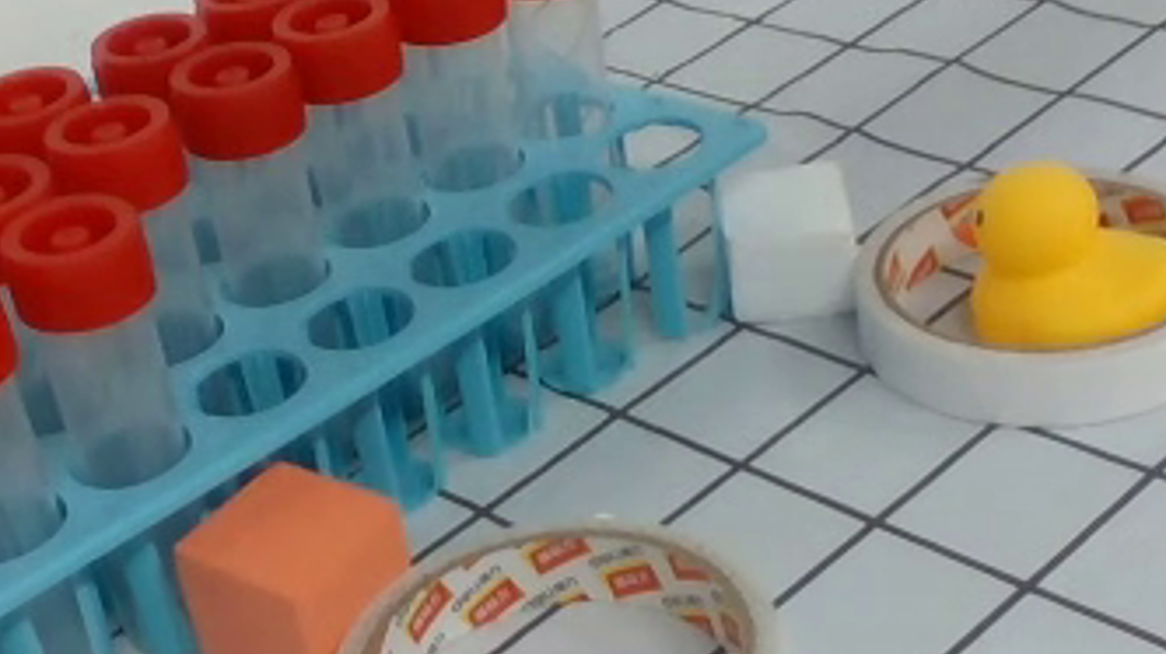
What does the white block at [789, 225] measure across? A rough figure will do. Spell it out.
three centimetres
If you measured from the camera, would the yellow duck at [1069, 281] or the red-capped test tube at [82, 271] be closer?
the red-capped test tube
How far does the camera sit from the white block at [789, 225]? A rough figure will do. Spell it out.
fifty-four centimetres
